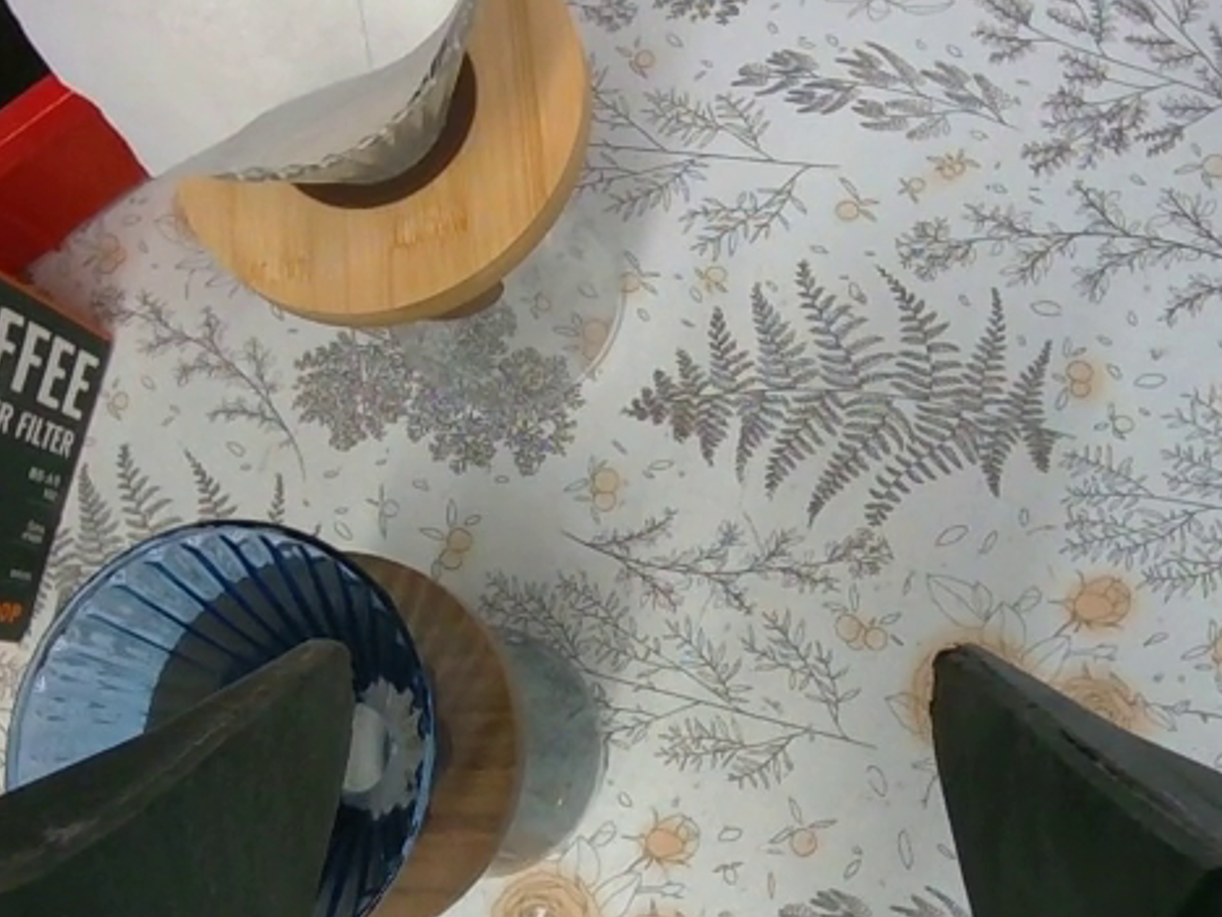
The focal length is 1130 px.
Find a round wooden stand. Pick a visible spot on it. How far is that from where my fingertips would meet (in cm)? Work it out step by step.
Where the fingertips would meet: pixel (638, 672), depth ≈ 14.9 cm
Round wooden stand: pixel (377, 257), depth ≈ 30.0 cm
Forward = object depth - fingertip depth = 30.0 - 14.9 = 15.1 cm
Right of the fingertips ≈ -7.0 cm
Down from the fingertips ≈ -9.2 cm
Distance = sqrt(forward^2 + right^2 + down^2) = sqrt(15.1^2 + (-7.0)^2 + (-9.2)^2) = 19.0 cm
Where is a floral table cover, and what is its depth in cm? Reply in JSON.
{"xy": [1160, 220], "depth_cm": 41.3}
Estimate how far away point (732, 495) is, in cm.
42.1
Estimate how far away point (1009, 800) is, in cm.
11.7
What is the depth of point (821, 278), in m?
0.431
